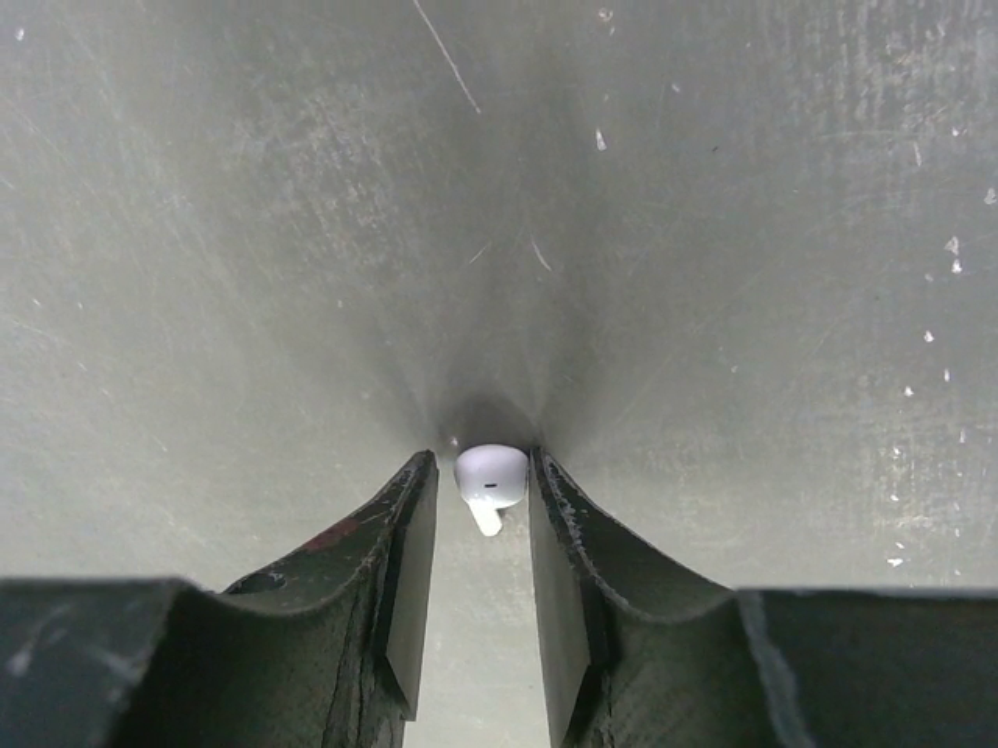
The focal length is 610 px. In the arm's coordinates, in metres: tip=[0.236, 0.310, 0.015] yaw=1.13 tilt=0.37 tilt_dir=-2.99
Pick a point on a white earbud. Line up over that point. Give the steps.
White earbud: pixel (490, 474)
Going straight down, the gripper lands at: (483, 461)
Offset right in the picture ≈ 0.002 m
Offset up in the picture ≈ -0.002 m
Picture right, in the arm's axes = (cos(yaw), sin(yaw)) = (cos(1.13), sin(1.13)) = (0.427, 0.904)
Picture up, in the arm's axes = (-sin(yaw), cos(yaw)) = (-0.904, 0.427)
Move = offset right × picture right + offset up × picture up = 0.002 × (0.427, 0.904) + (-0.002) × (-0.904, 0.427) = (0.003, 0.001) m
New position = tip + move = (0.236, 0.310) + (0.003, 0.001) = (0.239, 0.311) m
Length of the move = √(0.003² + 0.001²) = 0.003 m
Lined up before the move (within 0.02 m)? 0.003 < 0.02, so yes
